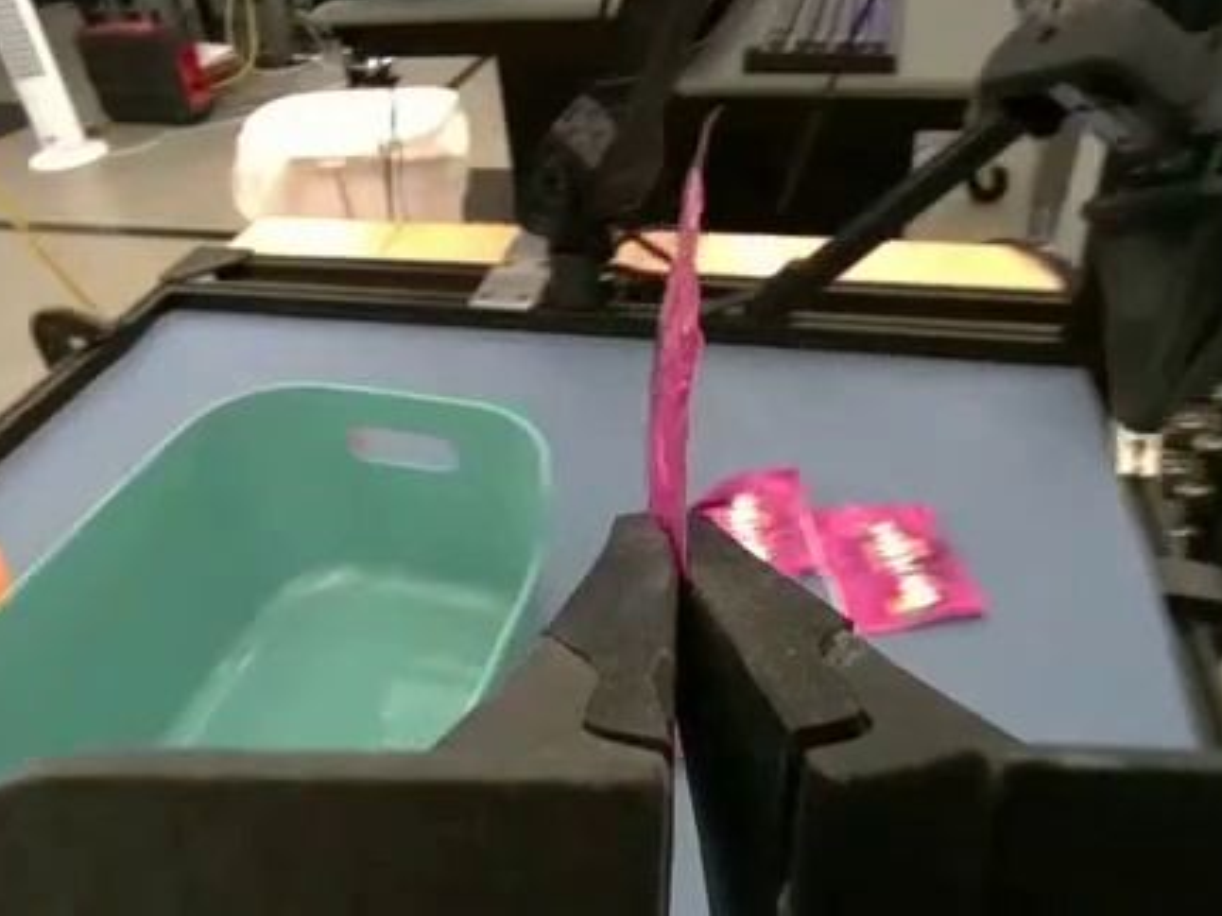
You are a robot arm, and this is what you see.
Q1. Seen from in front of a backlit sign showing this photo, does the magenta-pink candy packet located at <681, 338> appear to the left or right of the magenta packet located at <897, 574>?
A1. left

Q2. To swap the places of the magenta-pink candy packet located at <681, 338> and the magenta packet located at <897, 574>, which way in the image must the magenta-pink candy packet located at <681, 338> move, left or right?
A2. right

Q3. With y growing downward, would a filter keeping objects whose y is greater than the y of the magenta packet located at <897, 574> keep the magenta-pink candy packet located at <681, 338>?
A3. no

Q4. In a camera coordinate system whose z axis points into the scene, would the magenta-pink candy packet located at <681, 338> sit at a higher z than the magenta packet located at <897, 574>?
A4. no

